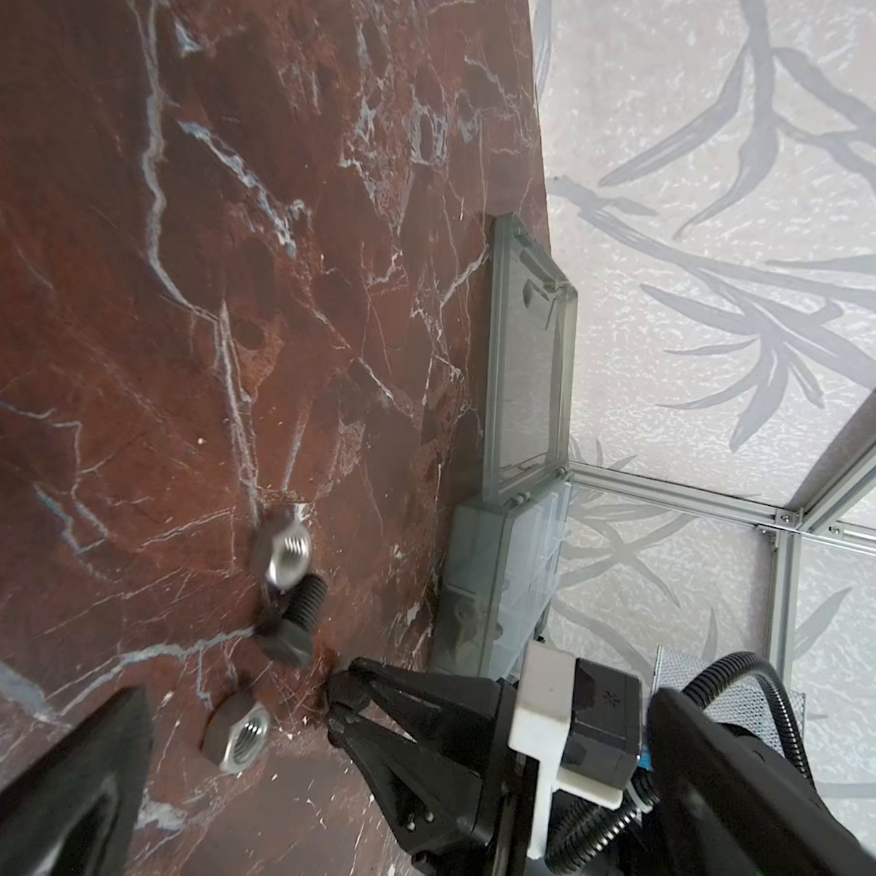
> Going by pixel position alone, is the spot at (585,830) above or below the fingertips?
The spot at (585,830) appears below the fingertips in the image.
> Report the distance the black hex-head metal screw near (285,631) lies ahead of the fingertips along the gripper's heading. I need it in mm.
Approx. 92 millimetres.
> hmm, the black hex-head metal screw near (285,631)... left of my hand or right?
For the black hex-head metal screw near (285,631), it's left.
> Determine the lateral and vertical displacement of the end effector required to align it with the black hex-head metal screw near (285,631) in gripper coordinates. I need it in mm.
The alignment correction needed for the black hex-head metal screw near (285,631) in the gripper's frame is 48 millimetres left and 75 millimetres down.
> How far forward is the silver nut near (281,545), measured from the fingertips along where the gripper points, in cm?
10.6 centimetres more.
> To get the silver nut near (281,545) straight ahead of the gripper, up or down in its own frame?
In the gripper's frame, the vertical direction toward the silver nut near (281,545) is down.
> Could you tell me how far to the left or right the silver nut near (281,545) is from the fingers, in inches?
Looks like 1.9 inches left.
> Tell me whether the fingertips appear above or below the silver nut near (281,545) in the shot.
The fingertips appear below the silver nut near (281,545) in the shot.
